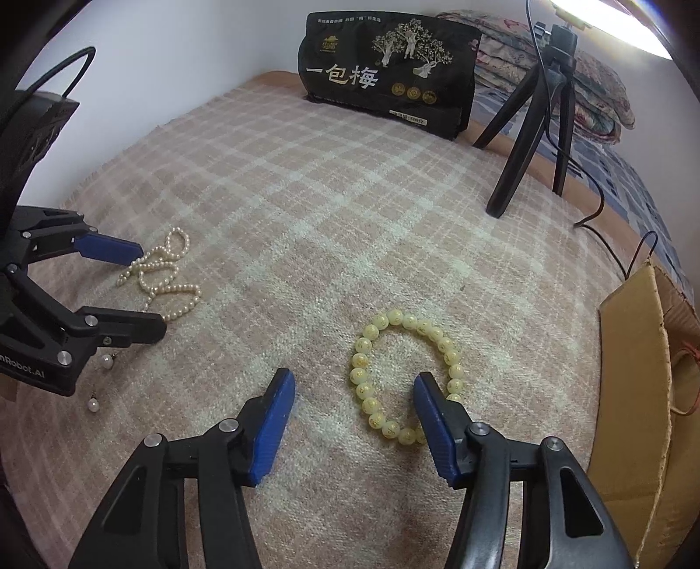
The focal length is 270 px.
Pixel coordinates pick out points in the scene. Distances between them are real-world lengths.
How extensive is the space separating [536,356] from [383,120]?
0.293 m

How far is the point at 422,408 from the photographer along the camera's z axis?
9.8 cm

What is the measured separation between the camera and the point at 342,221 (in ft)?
0.555

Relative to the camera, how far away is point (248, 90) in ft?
1.111

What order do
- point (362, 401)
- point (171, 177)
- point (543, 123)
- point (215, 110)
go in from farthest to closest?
point (215, 110)
point (171, 177)
point (543, 123)
point (362, 401)

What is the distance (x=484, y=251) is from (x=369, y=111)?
0.248m

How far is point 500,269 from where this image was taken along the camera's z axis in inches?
6.15

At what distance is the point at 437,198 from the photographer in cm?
18.9

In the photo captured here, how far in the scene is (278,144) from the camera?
0.735ft

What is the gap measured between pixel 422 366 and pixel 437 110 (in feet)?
0.894

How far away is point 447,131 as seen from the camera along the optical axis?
0.246 meters

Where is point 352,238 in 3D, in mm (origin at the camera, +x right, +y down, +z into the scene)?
(0, -40, 162)

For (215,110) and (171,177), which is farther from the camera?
(215,110)

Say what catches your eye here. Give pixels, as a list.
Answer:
- cardboard box (634,394)

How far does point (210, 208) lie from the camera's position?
17.5 cm

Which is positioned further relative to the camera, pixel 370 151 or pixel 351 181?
pixel 370 151

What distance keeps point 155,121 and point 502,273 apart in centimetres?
52.0

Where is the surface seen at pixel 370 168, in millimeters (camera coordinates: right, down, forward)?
(15, -112, 204)
